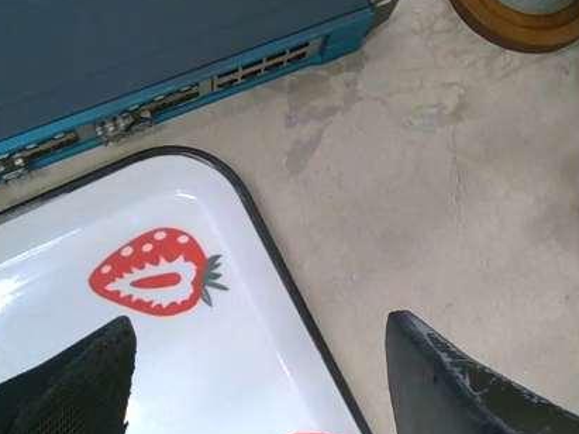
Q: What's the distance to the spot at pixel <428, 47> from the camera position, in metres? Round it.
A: 0.37m
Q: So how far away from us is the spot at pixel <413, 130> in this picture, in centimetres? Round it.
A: 36cm
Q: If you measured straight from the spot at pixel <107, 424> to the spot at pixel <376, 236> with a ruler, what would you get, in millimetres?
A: 236mm
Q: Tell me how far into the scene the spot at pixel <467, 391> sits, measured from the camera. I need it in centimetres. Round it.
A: 9cm
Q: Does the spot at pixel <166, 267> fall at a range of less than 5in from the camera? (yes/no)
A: no
